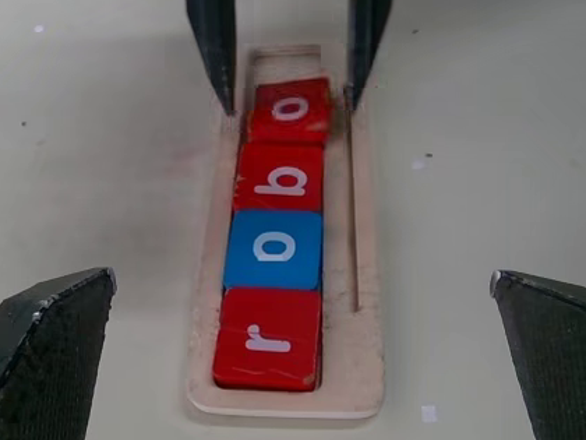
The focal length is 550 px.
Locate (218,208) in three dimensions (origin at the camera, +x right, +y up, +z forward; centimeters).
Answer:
(-2.6, 0.4, 19.2)

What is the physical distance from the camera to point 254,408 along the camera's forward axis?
0.150 meters

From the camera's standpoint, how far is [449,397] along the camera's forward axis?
0.513 feet

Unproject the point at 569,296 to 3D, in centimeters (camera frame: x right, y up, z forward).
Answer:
(4.1, -1.1, 8.3)

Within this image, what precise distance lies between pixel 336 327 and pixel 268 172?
0.199 feet

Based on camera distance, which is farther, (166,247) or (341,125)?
(341,125)

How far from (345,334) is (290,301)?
0.019 metres

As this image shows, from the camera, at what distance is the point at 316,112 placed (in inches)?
8.12

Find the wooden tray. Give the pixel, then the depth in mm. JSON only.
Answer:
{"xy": [367, 328], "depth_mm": 165}

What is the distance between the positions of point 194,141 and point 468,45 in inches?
4.99

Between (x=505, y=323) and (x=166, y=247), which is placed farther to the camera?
(x=166, y=247)

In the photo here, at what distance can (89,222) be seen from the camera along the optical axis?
19.6 cm

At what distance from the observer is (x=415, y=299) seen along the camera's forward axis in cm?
17.5

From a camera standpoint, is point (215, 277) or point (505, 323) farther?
point (215, 277)

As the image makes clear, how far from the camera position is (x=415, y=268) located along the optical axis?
0.182 m

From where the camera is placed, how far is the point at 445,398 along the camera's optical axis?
156mm

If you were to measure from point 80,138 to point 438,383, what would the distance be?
16.4 cm

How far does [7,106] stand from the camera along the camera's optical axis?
0.769 ft
